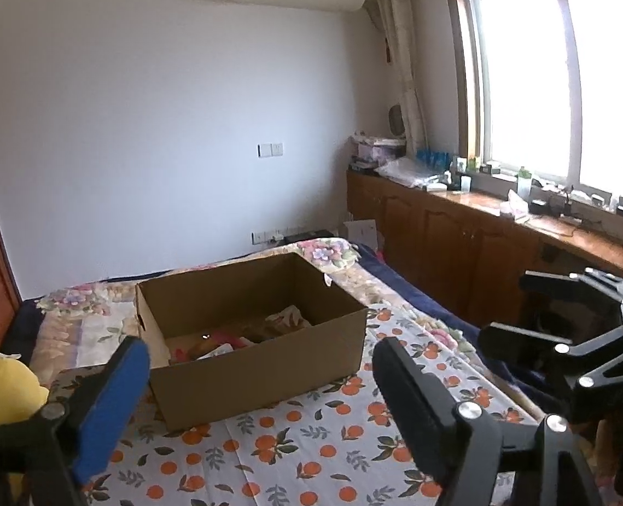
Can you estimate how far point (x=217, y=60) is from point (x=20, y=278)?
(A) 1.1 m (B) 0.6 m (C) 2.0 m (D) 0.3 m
C

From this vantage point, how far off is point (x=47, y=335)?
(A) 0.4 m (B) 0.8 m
B

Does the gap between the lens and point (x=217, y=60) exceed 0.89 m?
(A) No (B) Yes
B

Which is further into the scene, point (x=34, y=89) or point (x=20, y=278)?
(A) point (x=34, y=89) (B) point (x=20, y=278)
B

